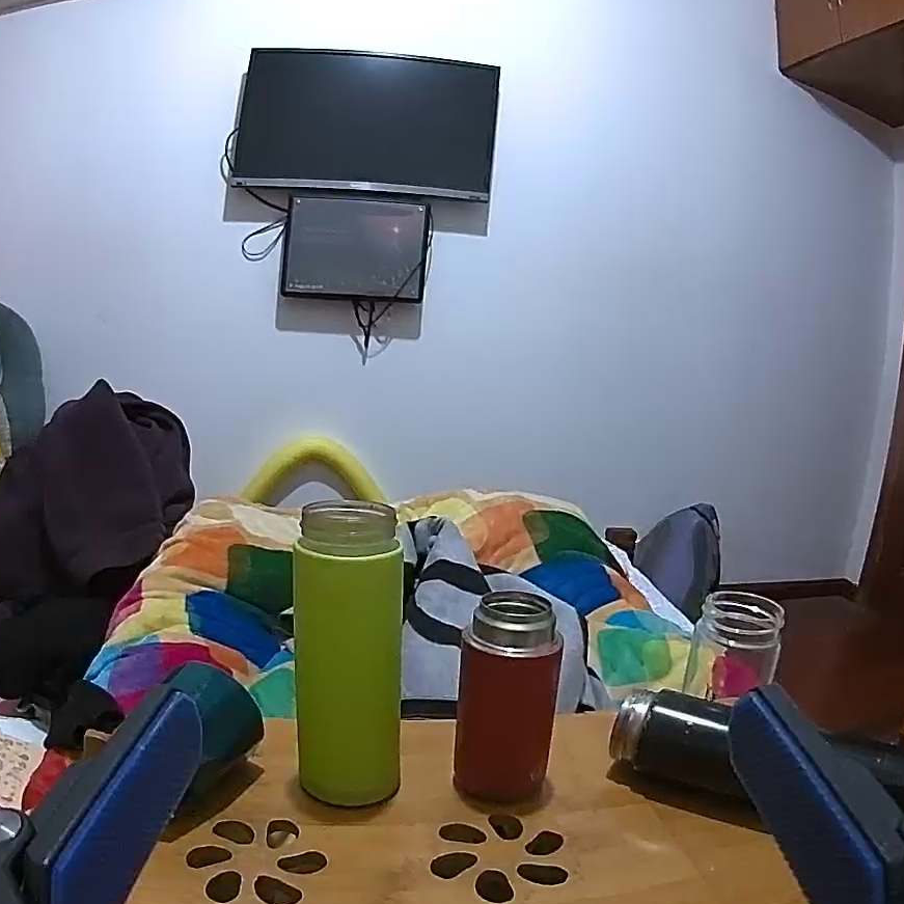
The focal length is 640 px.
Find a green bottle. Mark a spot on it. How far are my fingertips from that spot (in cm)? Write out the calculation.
Where the fingertips would meet: at (466, 676), depth ≈ 13.1 cm
Green bottle: at (348, 556), depth ≈ 33.3 cm
Ahead = object depth - fingertip depth = 33.3 - 13.1 = 20.2 cm
Right of the fingertips ≈ -6.3 cm
Down from the fingertips ≈ -1.0 cm
Distance = √(ahead² + right² + down²) = √(20.2² + (-6.3)² + (-1.0)²) = 21.2 cm
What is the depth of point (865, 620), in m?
2.293
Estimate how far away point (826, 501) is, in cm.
233.5
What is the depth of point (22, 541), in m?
0.853
